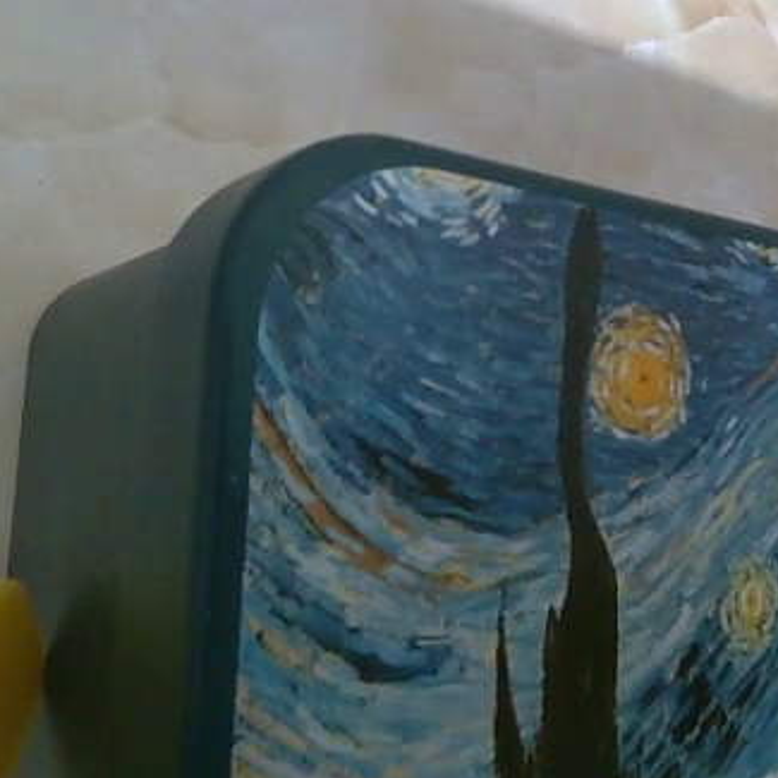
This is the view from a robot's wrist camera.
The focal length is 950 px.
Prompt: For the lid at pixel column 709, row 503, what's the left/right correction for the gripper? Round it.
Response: Right by 2 centimetres.

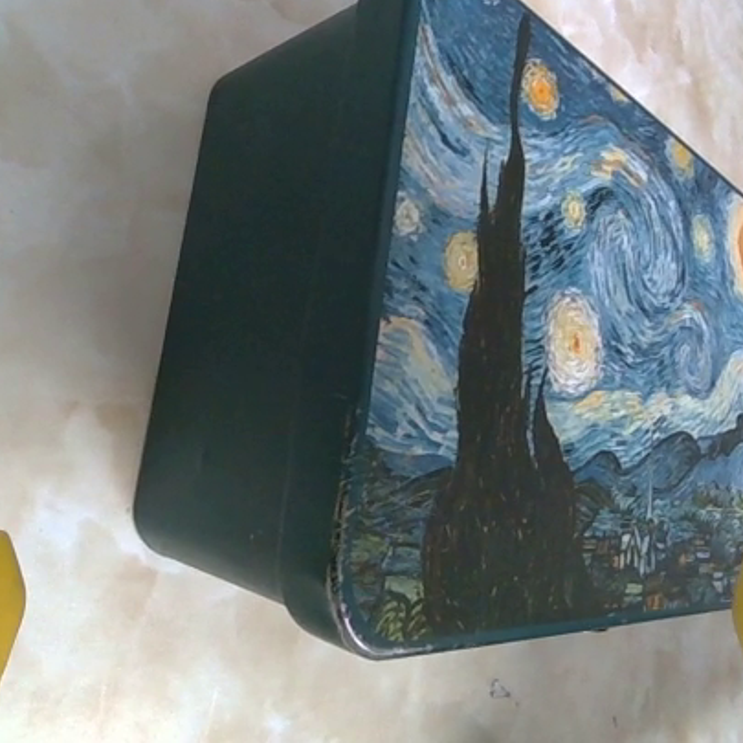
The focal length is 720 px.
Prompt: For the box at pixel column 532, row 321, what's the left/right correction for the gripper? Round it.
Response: Right by 3 centimetres.

